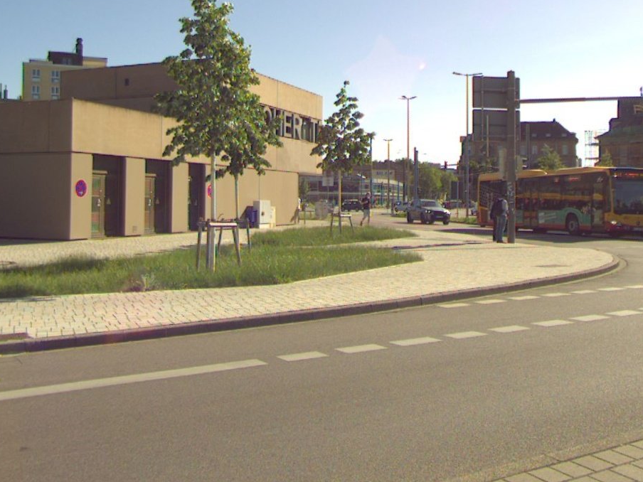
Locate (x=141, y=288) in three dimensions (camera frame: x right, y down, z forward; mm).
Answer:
(-2830, 705, 11012)

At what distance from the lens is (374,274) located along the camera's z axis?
501 inches

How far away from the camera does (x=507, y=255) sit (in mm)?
17362

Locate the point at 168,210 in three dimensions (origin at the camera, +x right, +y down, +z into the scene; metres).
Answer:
(-6.20, -1.22, 28.22)

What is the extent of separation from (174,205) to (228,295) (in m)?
19.3

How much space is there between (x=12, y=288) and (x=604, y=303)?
875cm

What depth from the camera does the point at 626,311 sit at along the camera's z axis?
9.04 metres

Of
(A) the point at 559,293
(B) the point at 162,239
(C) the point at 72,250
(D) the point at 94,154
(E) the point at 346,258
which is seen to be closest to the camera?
(A) the point at 559,293

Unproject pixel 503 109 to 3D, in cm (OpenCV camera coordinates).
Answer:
(682, -478, 2638)

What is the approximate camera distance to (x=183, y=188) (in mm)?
29143

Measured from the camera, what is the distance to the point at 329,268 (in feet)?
46.8

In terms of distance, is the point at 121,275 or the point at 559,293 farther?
the point at 121,275

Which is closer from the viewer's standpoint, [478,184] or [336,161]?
[336,161]

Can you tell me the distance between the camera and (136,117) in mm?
25980

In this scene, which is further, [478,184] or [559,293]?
[478,184]

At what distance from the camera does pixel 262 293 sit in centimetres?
1016

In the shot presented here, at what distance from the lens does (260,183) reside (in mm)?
35775

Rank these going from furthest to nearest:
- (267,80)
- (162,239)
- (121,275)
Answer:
(267,80)
(162,239)
(121,275)

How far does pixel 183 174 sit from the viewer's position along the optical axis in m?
29.1

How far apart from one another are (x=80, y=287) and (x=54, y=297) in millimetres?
1287

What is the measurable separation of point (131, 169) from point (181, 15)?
13301 millimetres

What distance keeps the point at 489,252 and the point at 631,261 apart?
3.39m

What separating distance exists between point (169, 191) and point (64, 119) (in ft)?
20.9
